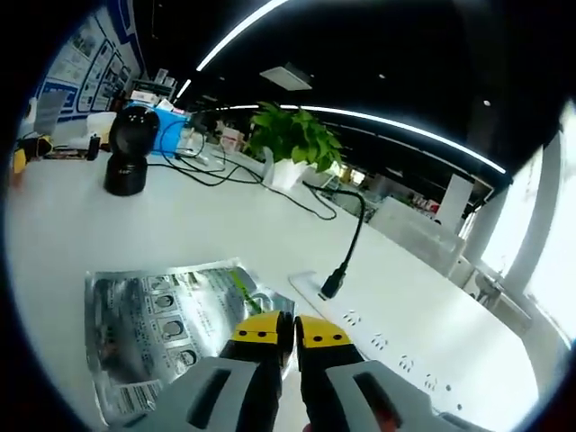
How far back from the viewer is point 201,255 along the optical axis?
0.185 metres

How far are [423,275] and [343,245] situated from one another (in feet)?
0.892

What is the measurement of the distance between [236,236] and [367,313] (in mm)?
201

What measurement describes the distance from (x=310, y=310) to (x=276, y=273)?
0.061 metres

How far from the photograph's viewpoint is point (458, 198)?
3567 mm

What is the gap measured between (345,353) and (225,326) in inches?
3.55

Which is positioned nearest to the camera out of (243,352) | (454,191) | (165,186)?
(243,352)

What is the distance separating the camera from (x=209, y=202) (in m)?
0.318

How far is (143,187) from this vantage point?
0.760 ft

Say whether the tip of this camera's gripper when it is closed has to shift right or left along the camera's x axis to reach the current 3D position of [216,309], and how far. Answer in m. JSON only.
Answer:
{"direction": "left", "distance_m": 0.074}

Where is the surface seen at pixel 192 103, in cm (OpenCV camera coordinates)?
(-352.6, -390.0, 464.8)

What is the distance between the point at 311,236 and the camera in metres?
0.371

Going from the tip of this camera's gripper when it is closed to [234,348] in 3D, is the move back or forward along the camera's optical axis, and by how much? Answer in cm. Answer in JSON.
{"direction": "back", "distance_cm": 6.3}

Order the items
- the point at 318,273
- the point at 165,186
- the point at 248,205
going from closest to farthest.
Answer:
the point at 318,273
the point at 165,186
the point at 248,205

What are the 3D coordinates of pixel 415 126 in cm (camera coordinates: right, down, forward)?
(232.2, -192.3, 295.4)

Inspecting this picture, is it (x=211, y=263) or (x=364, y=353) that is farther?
(x=211, y=263)

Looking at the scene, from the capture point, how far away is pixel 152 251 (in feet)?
0.486

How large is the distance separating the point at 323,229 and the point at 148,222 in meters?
0.353

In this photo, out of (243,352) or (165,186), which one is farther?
(165,186)

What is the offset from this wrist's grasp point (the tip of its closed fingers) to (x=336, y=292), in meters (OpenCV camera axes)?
(0.031, 0.026, 0.080)

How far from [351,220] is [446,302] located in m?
0.445

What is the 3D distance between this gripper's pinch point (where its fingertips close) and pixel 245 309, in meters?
0.057

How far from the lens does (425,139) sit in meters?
3.303

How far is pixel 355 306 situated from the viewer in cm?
21.2

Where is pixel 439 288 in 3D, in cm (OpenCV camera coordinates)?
(37.8, 17.8, 39.0)

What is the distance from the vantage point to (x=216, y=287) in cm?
14.6
